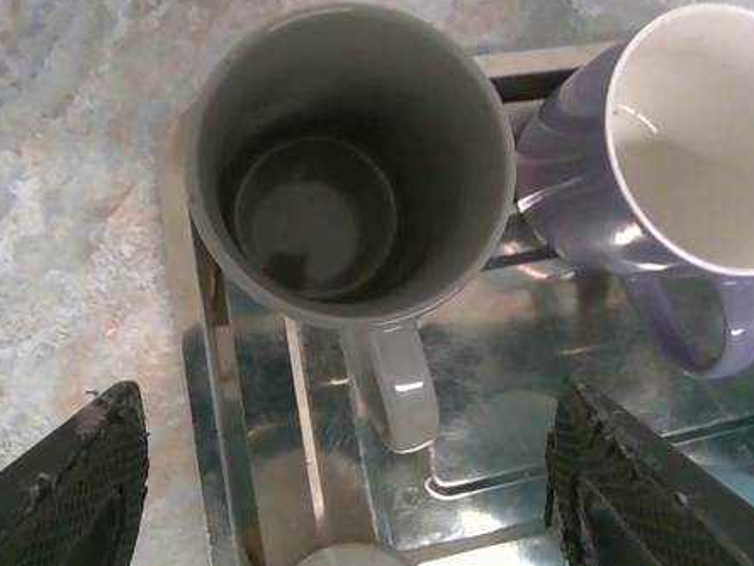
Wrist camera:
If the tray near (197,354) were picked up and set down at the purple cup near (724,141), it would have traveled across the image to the right.
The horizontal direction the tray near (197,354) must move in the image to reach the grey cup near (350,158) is right.
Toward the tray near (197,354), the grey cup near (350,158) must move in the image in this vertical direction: down.
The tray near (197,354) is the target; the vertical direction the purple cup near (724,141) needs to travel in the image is down.
